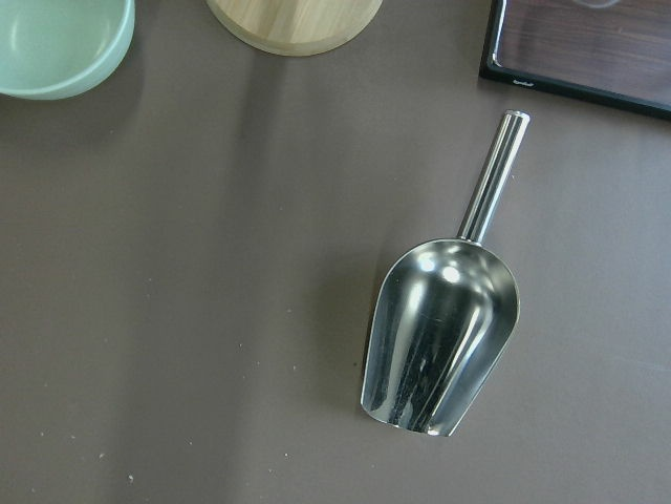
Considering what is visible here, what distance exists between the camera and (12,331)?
35.4 cm

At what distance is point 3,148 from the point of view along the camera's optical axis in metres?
0.362

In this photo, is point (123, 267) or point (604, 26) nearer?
point (123, 267)

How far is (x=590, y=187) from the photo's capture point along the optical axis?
38.5 cm

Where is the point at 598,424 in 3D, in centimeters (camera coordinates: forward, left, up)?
(37.5, -20.2, -13.5)

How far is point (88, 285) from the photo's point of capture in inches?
14.14

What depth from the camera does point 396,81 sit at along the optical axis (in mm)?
382

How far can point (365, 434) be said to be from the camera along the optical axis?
364 mm

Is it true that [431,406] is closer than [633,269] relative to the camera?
Yes

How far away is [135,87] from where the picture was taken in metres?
0.371

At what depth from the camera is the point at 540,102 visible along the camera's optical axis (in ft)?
1.271

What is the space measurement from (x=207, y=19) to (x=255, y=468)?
0.344m

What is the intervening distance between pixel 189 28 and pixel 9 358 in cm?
28.1

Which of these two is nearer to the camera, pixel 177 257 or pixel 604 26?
pixel 177 257

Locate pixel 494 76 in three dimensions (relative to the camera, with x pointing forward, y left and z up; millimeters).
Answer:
(380, -123, 136)

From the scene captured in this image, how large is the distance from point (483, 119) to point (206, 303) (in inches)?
10.20

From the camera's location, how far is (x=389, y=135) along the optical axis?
0.379 metres

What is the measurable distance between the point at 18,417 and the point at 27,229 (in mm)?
137

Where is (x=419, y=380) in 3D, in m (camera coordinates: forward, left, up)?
(0.356, -0.061, -0.096)

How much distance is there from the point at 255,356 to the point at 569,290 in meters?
0.249

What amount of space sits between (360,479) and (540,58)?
354 mm
